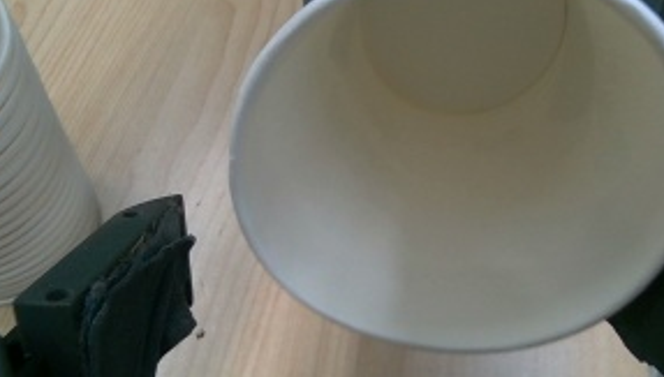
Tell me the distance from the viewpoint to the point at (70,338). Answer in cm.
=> Somewhere near 6.2 centimeters.
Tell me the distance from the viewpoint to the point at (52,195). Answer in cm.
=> Somewhere near 17.3 centimeters.
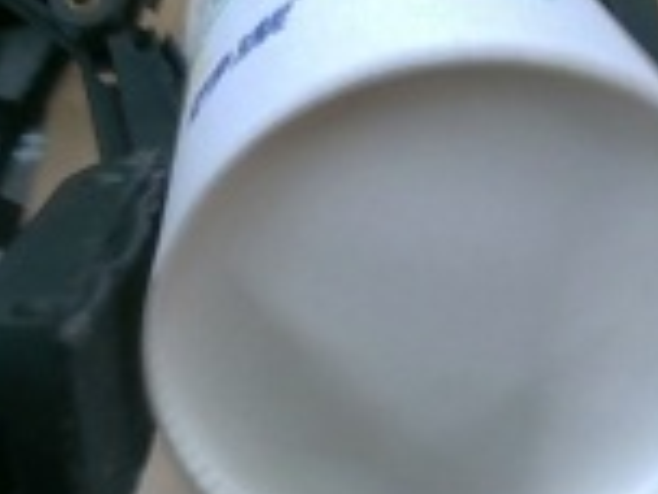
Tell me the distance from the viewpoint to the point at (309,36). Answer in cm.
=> Somewhere near 7.4 centimeters.
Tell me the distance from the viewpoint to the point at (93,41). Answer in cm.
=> Somewhere near 13.7 centimeters.
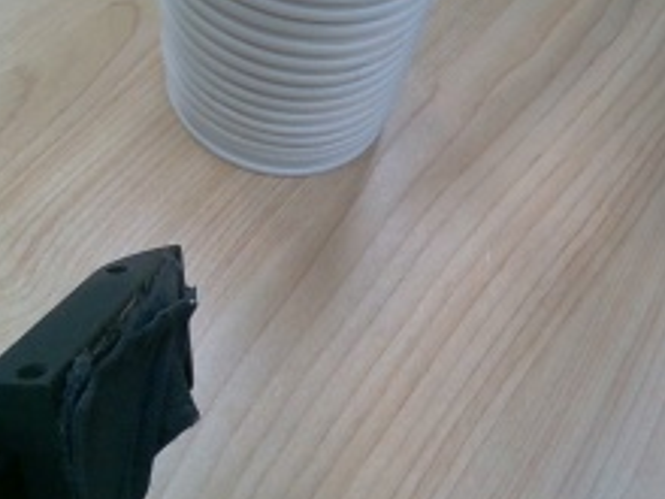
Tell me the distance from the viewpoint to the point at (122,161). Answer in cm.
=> Somewhere near 19.4 centimeters.
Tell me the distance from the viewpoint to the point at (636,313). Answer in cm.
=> Somewhere near 20.0 centimeters.
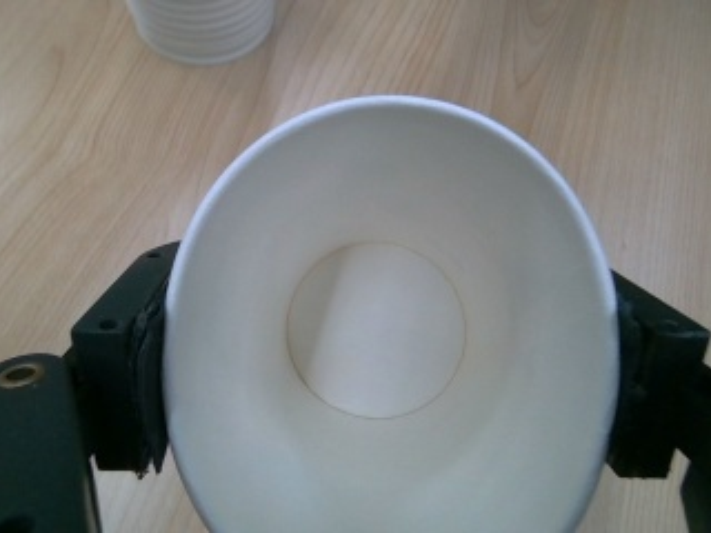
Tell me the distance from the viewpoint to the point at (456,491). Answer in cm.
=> Somewhere near 8.3 centimeters.
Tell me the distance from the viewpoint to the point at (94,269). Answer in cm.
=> Somewhere near 18.7 centimeters.
